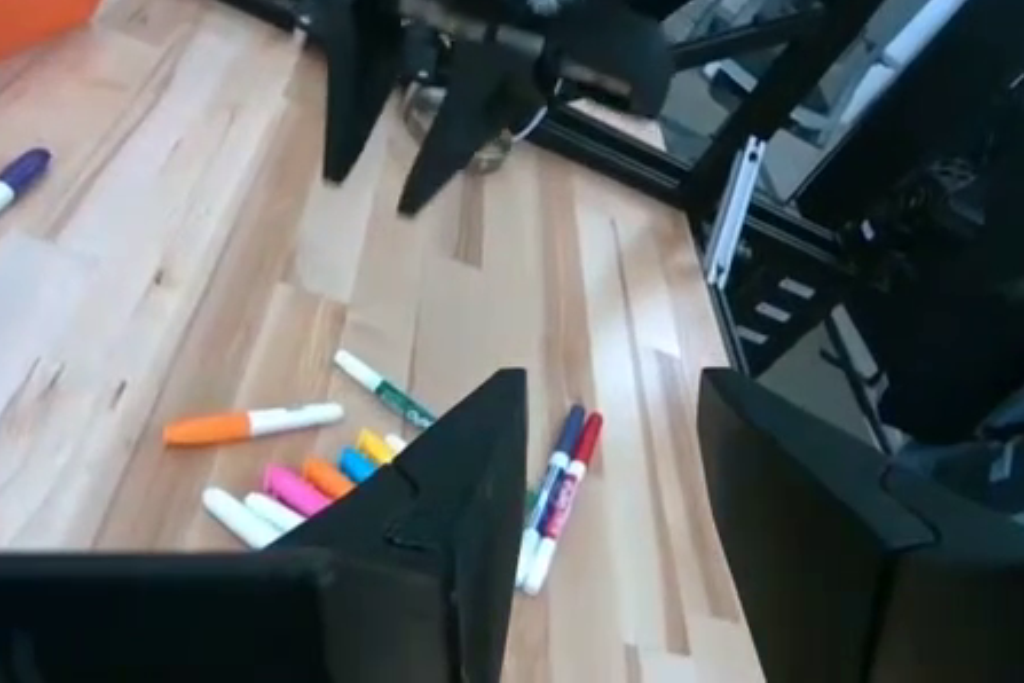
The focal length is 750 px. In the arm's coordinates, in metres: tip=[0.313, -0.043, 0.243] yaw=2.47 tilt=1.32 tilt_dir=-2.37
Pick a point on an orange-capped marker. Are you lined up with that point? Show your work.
Orange-capped marker: at (214, 429)
Where the gripper would land if lowered vertically: below the image
Offset right in the image ≈ -0.071 m
Offset up in the image ≈ 0.160 m
Image right, in the arm's axes = (cos(yaw), sin(yaw)) = (cos(2.47), sin(2.47)) = (-0.783, 0.622)
Image up, in the arm's axes = (-sin(yaw), cos(yaw)) = (-0.622, -0.783)
Move = offset right × image right + offset up × image up = -0.071 × (-0.783, 0.622) + 0.160 × (-0.622, -0.783) = (-0.044, -0.169) m
Goal = tip + move = (0.313, -0.043) + (-0.044, -0.169) = (0.269, -0.212) m
Distance to move = √((-0.044)² + (-0.169)²) = 0.175 m
Lined up (within 0.02 m)? 0.175 ≥ 0.02, so no
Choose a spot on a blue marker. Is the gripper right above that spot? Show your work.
Blue marker: at (21, 175)
Where the gripper would land if lowered vertically: below the image
Offset right in the image ≈ -0.214 m
Offset up in the image ≈ 0.266 m
Image right, in the arm's axes = (cos(yaw), sin(yaw)) = (cos(2.47), sin(2.47)) = (-0.783, 0.622)
Image up, in the arm's axes = (-sin(yaw), cos(yaw)) = (-0.622, -0.783)
Move = offset right × image right + offset up × image up = -0.214 × (-0.783, 0.622) + 0.266 × (-0.622, -0.783) = (0.002, -0.341) m
Goal = tip + move = (0.313, -0.043) + (0.002, -0.341) = (0.315, -0.384) m
Distance to move = √(0.002² + (-0.341)²) = 0.341 m
Lined up (within 0.02 m)? 0.341 ≥ 0.02, so no
